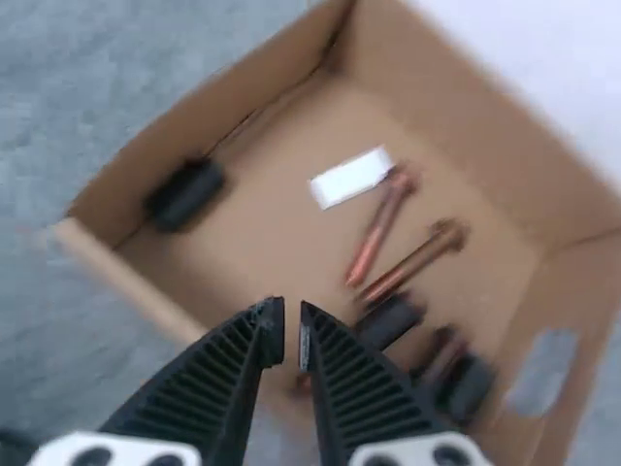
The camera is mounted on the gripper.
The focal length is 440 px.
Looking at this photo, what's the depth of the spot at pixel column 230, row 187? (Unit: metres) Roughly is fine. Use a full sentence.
The estimated depth of the spot at pixel column 230, row 187 from the camera is 0.22 m.

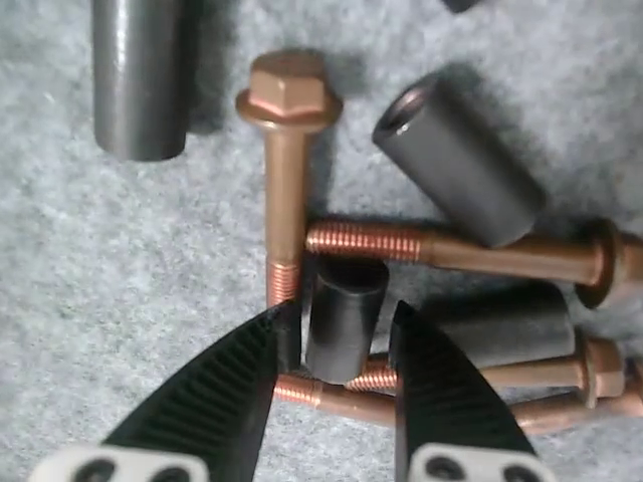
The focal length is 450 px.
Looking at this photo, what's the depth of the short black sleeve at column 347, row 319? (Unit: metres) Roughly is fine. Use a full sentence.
The estimated depth of the short black sleeve at column 347, row 319 from the camera is 0.11 m.

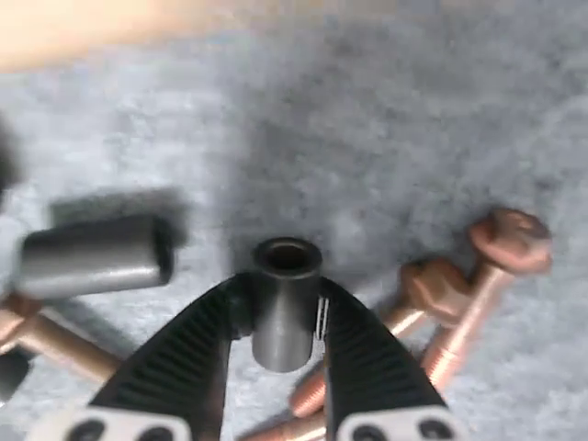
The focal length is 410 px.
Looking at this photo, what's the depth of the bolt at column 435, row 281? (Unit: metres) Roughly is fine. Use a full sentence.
The estimated depth of the bolt at column 435, row 281 from the camera is 0.11 m.

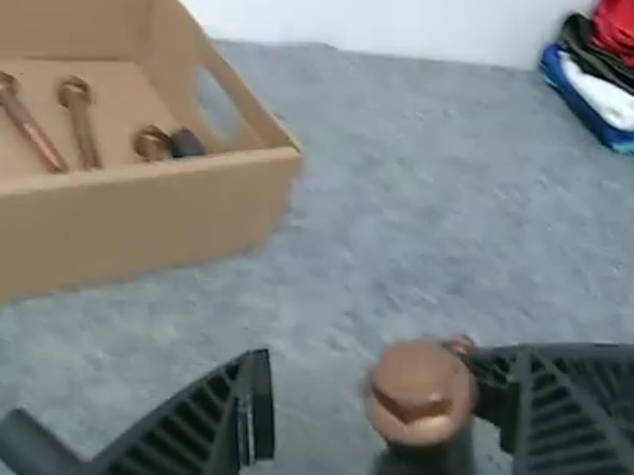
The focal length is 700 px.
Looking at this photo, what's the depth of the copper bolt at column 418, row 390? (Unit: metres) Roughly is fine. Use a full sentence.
The estimated depth of the copper bolt at column 418, row 390 from the camera is 0.13 m.

